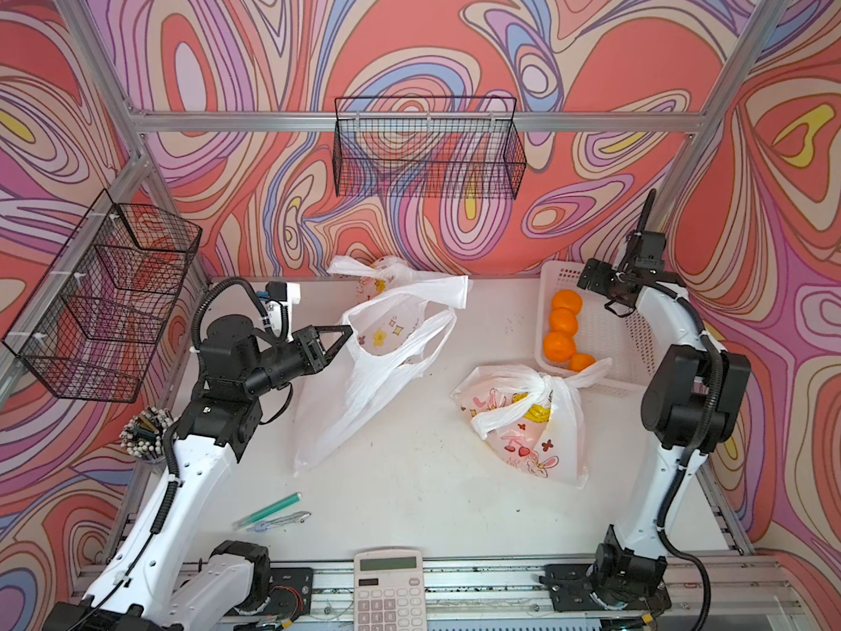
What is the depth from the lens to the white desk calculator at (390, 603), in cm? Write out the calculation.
True span ≈ 11.9 cm
Opposite edges: (353, 603), (426, 603)
Span in the image = 426 − 353 = 73 px
Focal length ≈ 440 px
Distance from the camera = focal length × true span / span in the image = 440 × 11.9 / 73 = 71.7 cm
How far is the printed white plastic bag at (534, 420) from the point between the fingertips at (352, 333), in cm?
39.8
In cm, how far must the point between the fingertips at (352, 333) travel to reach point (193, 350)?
24.4
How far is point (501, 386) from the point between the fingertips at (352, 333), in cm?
32.3
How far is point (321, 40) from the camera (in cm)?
82.5
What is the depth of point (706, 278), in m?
0.925
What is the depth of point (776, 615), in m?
0.730
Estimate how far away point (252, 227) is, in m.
1.137
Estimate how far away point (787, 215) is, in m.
0.741
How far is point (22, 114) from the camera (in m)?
0.663
